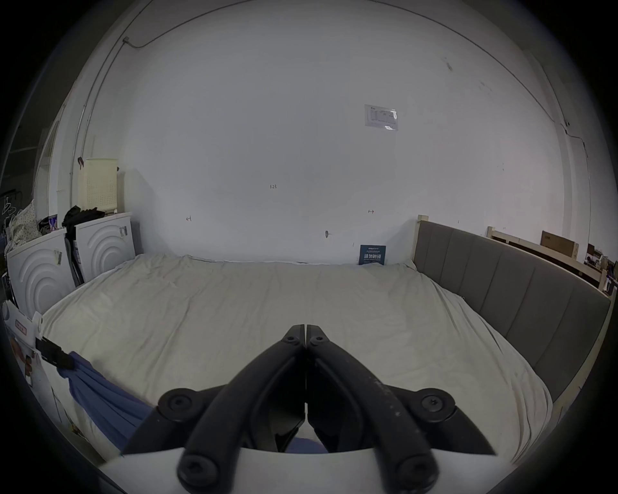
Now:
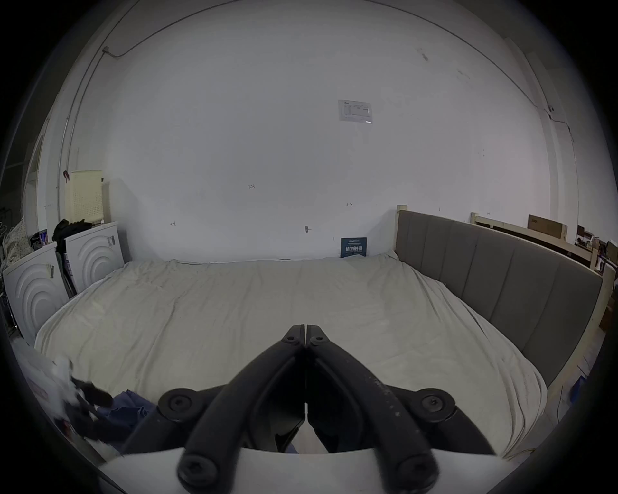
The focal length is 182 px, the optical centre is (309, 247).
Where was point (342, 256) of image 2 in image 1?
[360, 263]
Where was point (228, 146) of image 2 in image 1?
[250, 144]
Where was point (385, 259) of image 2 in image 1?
[404, 269]
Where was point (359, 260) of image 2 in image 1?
[378, 268]
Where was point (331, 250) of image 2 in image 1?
[349, 257]
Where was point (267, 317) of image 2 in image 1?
[288, 324]
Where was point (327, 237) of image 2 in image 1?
[347, 243]
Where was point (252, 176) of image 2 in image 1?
[274, 176]
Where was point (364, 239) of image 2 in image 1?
[383, 248]
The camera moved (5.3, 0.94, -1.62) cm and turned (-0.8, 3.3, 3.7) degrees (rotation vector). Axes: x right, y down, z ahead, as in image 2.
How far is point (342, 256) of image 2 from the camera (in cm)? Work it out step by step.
Same point in image 1: (360, 263)
Lens distortion: small
Without the rotation = (360, 263) rotated by (0.8, -3.3, -3.7) degrees = (350, 257)
Shift in x = 350 − 342 = 8 px, too small to triangulate
Depth ≈ 121.1 cm
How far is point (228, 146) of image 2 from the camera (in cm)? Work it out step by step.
Same point in image 1: (250, 144)
Lens distortion: too large to triangulate
Depth ≈ 98.5 cm
